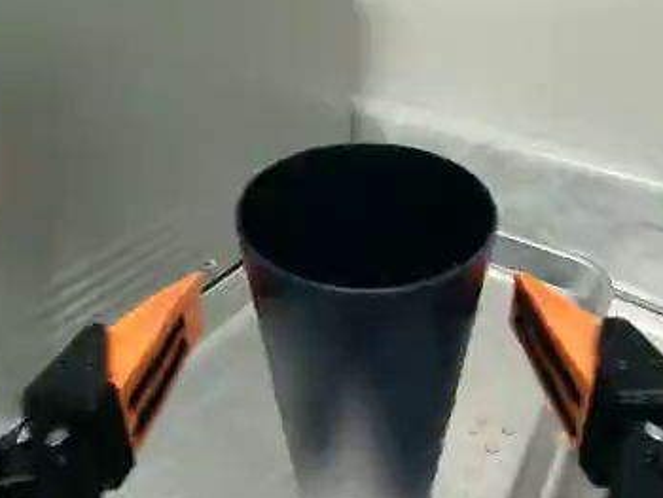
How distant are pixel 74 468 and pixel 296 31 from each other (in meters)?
0.267

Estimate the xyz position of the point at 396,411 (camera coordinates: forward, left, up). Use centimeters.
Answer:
(15.3, -2.1, -5.2)

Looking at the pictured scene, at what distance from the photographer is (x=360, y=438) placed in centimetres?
16.3

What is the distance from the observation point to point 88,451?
11.8cm

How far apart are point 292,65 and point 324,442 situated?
0.235 metres

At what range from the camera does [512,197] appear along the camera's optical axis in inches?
15.03

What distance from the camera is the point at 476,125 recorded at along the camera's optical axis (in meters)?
0.391

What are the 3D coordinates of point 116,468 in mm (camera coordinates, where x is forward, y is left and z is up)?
(133, 58, -58)

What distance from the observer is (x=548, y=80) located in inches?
13.45

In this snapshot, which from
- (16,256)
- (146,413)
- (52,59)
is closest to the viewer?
(146,413)

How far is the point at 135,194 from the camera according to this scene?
0.244 m

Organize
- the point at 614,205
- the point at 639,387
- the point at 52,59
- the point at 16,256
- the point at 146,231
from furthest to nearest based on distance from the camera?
1. the point at 614,205
2. the point at 146,231
3. the point at 16,256
4. the point at 52,59
5. the point at 639,387

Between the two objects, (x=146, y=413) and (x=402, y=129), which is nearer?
(x=146, y=413)

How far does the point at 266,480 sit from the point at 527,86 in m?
0.335

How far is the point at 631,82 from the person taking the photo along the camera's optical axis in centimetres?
30.9

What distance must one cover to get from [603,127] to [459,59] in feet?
0.424

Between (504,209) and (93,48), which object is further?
(504,209)

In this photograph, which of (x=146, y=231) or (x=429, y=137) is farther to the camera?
(x=429, y=137)

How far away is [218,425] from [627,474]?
0.746ft

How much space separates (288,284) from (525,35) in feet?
1.048

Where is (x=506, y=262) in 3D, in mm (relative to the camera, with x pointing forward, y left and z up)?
(375, -146, -10)

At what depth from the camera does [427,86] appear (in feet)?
1.326

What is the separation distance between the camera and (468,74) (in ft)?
1.236
